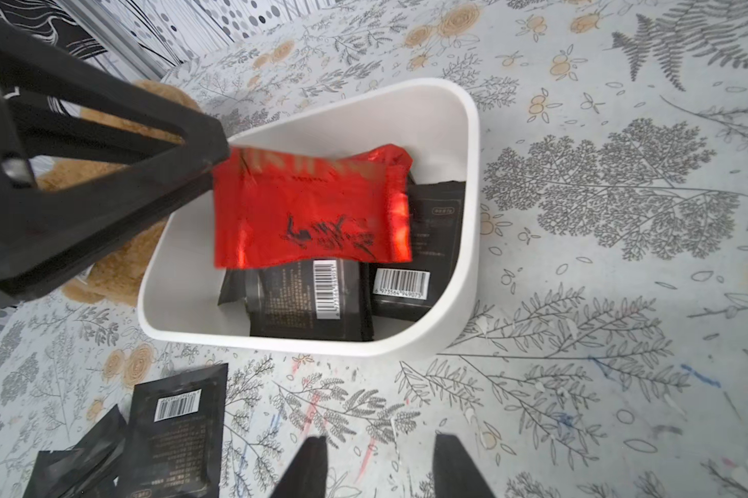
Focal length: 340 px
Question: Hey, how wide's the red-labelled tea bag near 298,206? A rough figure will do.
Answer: 2 inches

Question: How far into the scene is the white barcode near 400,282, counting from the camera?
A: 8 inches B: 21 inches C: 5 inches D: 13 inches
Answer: A

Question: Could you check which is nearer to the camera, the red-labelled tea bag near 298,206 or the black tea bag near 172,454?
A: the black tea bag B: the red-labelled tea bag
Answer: B

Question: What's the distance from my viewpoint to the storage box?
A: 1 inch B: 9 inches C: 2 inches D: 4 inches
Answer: B

